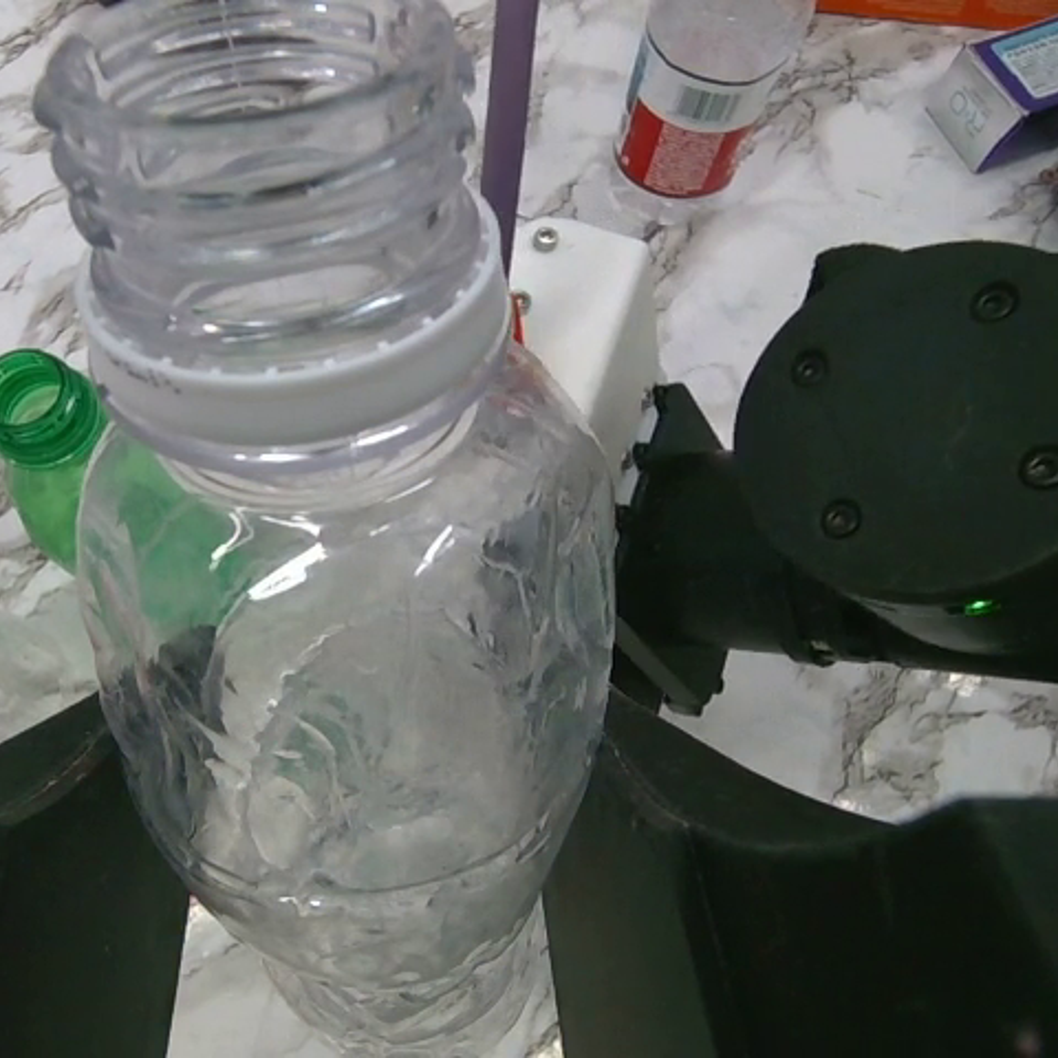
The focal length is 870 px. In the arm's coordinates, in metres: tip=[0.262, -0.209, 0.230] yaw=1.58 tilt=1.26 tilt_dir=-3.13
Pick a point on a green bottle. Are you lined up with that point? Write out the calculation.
Green bottle: at (51, 422)
Going straight down, the gripper lands at: (370, 648)
Gap right in the image ~ -0.091 m
Gap up in the image ~ 0.079 m
Image right, in the arm's axes = (cos(yaw), sin(yaw)) = (cos(1.58), sin(1.58)) = (-0.009, 1.000)
Image up, in the arm's axes = (-sin(yaw), cos(yaw)) = (-1.000, -0.009)
Move = gap right * image right + gap up * image up = -0.091 * (-0.009, 1.000) + 0.079 * (-1.000, -0.009) = (-0.078, -0.092) m
Target = tip + move = (0.262, -0.209) + (-0.078, -0.092) = (0.184, -0.301) m
Length of the move = sqrt((-0.078)**2 + (-0.092)**2) = 0.121 m
Lined up (within 0.02 m)? 0.121 >= 0.02, so no
